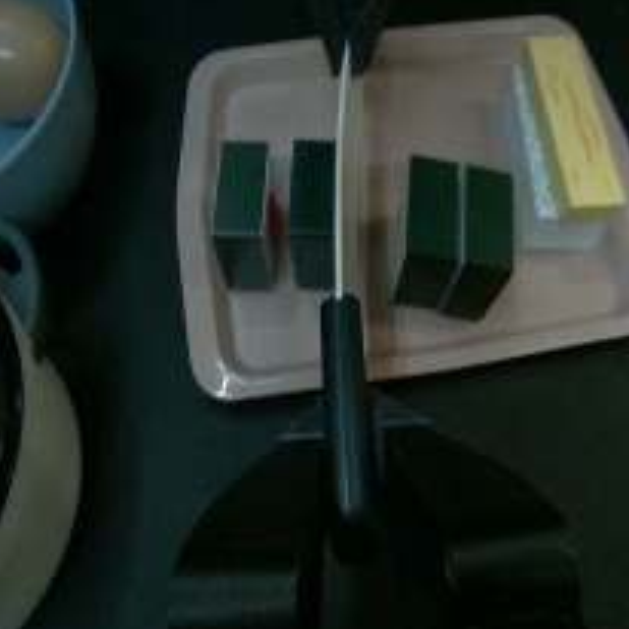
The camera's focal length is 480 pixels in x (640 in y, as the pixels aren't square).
From this vantage point, how far off is the spot at pixel (502,68)? Answer in cm. Answer in a sentence. -> That's 26.8 cm.
Please report the distance between the lens and the spot at pixel (465,77). Answer in cm. Tell me briefly. -> Roughly 26.6 cm from the viewpoint.
Compare the depth of the spot at pixel (218,74) and the spot at pixel (581,487). Which is farther? Answer in a sentence. -> The spot at pixel (218,74) is the more distant one.
At what distance from the camera does the spot at pixel (74,148) appear? Answer in cm. Tell me briefly. -> 22.0 cm or so.
What's the camera depth reading for the spot at pixel (209,493)? Answer in cm. Tell me briefly. -> Maybe 20.0 cm.
